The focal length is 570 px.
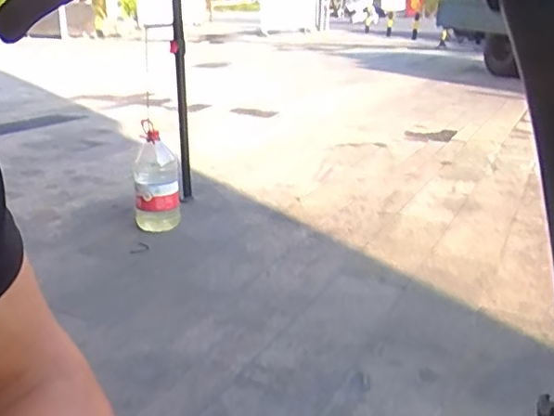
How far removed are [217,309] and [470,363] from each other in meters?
0.608

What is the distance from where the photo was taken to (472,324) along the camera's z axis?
4.551 feet

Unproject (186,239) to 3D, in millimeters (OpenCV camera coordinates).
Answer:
(-299, 103, 1869)

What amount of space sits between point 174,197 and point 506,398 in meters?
1.124

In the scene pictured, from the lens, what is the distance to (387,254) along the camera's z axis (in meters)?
1.759

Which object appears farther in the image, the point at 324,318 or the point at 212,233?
the point at 212,233

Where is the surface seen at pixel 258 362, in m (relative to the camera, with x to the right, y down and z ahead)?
(-0.040, 0.334, 1.222)

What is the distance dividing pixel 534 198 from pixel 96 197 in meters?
1.919

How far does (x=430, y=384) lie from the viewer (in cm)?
118.8

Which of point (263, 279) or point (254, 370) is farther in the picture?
point (263, 279)

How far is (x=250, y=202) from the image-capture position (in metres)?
2.077

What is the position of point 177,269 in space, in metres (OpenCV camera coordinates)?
(-0.290, 0.180, 1.644)

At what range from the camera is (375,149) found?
115.58 inches

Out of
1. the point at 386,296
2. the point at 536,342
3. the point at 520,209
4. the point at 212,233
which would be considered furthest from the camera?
the point at 520,209

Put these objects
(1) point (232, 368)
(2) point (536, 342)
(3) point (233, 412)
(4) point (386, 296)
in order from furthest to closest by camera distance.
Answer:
(4) point (386, 296)
(2) point (536, 342)
(1) point (232, 368)
(3) point (233, 412)

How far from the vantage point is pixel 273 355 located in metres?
1.244

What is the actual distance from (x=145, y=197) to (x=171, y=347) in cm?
67.3

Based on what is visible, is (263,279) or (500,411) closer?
(500,411)

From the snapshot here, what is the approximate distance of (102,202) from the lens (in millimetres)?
2087

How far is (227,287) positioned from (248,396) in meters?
0.424

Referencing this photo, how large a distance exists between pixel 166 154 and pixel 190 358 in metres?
0.797

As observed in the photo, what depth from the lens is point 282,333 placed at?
1343 mm

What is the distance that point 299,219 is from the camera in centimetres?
199.7
